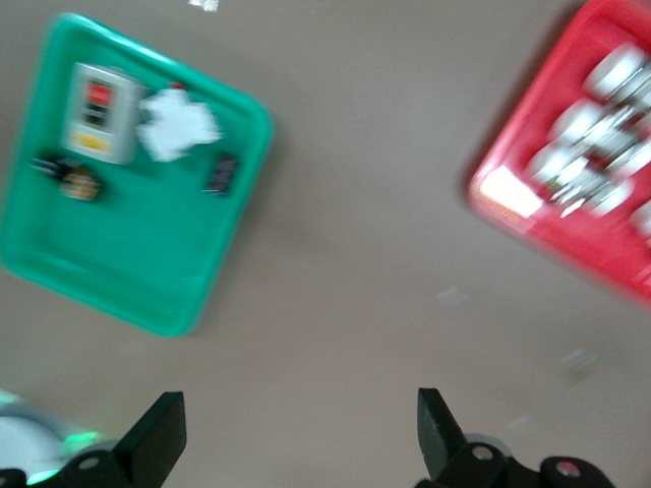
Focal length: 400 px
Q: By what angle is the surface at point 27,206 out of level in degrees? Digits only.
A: 67
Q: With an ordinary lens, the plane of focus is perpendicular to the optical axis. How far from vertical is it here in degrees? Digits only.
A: 74
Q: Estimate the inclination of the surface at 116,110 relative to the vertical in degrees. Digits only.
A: 83
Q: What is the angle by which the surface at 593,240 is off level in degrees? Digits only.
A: 1
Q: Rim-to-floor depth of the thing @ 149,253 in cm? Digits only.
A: 3.0
